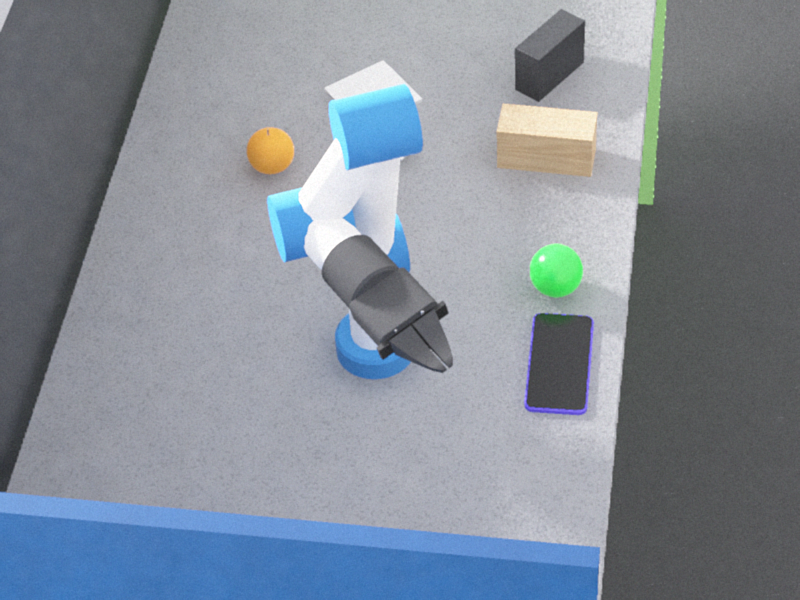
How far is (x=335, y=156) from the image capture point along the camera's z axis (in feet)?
7.159

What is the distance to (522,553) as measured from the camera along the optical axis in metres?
1.644

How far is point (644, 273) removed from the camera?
3.612m

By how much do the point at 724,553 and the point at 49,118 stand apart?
129.7 cm

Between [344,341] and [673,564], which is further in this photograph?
[673,564]

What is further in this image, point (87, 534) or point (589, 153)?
point (589, 153)

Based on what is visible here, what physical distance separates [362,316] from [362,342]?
13.87 inches

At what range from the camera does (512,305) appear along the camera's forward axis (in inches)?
102.26

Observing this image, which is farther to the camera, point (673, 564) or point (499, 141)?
point (673, 564)

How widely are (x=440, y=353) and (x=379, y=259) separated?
128mm

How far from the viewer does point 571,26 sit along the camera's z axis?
111.56 inches

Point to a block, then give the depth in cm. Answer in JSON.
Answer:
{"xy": [546, 140], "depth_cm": 271.1}

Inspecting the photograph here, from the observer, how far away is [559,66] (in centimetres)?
284.5

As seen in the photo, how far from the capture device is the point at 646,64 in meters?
2.891

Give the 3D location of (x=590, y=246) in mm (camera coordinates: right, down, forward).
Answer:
(245, -69, 2660)

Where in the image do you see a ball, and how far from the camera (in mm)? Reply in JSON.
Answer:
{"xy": [556, 270], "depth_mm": 2555}

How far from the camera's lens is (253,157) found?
2742 millimetres

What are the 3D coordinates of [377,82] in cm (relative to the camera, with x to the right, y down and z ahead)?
(-3.1, -30.3, 288.1)

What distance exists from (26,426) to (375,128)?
69.9cm
